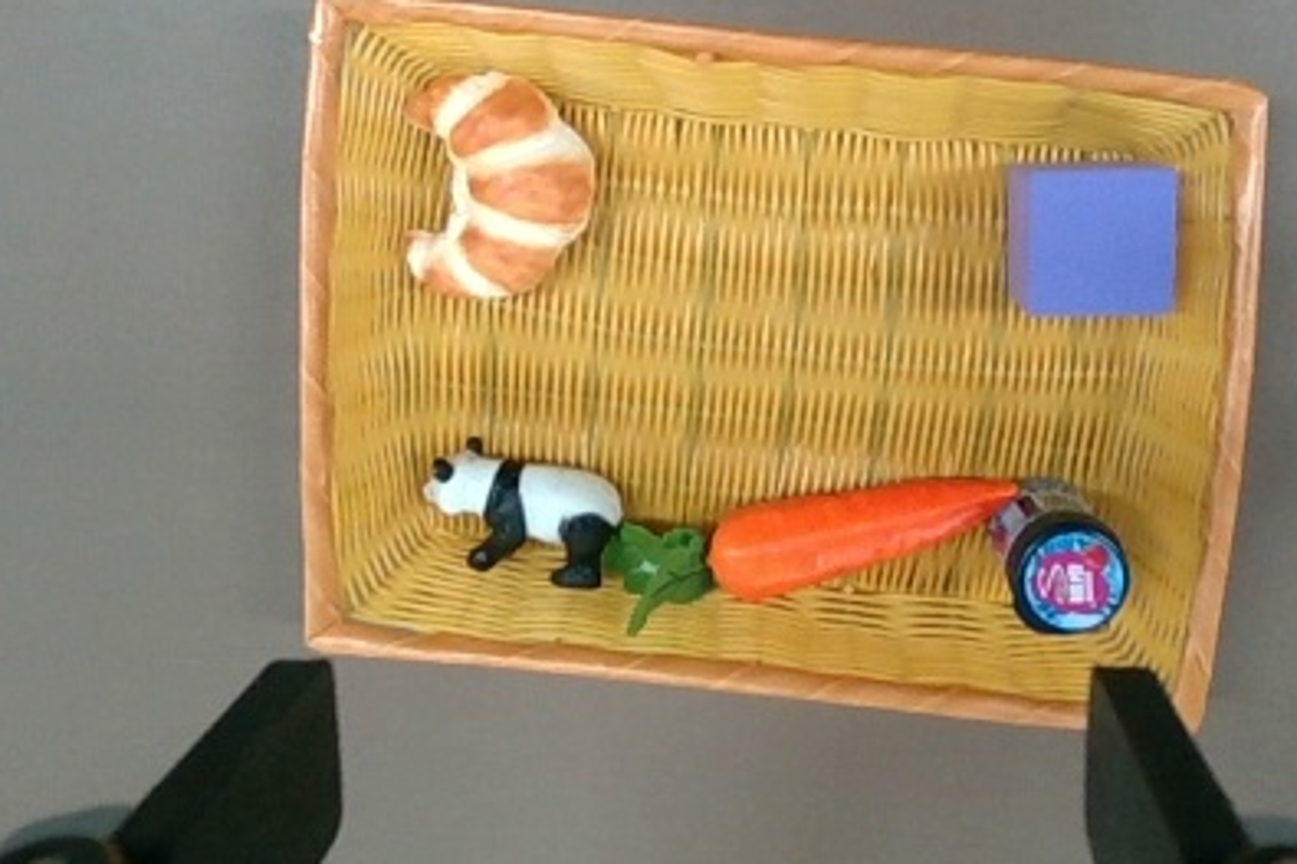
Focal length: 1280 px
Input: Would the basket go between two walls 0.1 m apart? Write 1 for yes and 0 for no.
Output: 0
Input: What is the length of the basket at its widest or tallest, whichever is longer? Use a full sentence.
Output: In the real world, the longest dimension of the basket is about 0.40 m.
